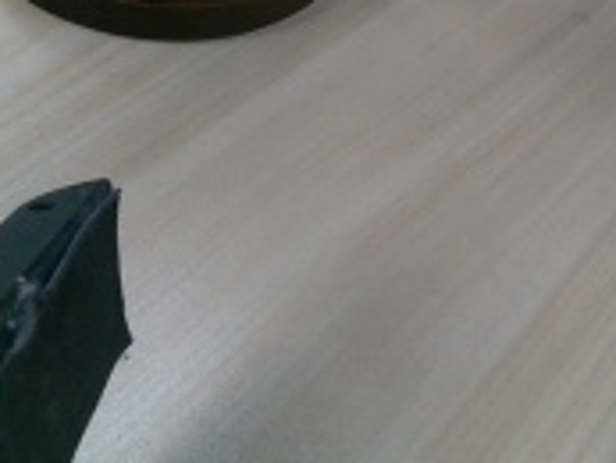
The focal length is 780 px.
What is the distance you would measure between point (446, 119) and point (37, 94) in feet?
0.323

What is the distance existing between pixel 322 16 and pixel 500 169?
6.4 cm

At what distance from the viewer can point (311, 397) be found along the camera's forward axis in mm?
147

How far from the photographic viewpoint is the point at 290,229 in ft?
0.547

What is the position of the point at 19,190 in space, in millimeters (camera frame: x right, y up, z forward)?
(-60, 9, 160)

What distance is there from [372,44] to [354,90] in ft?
0.061

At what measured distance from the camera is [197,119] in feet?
0.587

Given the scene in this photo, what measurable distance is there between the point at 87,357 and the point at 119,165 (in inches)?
3.33

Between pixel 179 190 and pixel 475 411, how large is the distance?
0.076 m

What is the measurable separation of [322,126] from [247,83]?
22mm

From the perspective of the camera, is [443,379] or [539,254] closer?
[443,379]

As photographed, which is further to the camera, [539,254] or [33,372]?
[539,254]

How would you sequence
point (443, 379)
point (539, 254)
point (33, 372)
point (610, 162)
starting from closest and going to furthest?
point (33, 372) → point (443, 379) → point (539, 254) → point (610, 162)

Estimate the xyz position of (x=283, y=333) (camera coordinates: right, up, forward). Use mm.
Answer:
(-5, -20, 153)

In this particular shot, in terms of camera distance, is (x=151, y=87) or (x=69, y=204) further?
(x=151, y=87)

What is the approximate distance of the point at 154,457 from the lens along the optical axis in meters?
0.136

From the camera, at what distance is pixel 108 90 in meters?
0.179

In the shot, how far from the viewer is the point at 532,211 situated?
0.594ft

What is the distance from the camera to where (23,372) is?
0.072 meters

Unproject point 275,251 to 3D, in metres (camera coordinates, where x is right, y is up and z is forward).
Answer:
(-0.007, -0.004, 0.163)

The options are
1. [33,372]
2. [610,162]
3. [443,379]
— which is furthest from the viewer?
[610,162]

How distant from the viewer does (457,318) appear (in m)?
0.162

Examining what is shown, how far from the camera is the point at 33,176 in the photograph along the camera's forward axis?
0.534ft
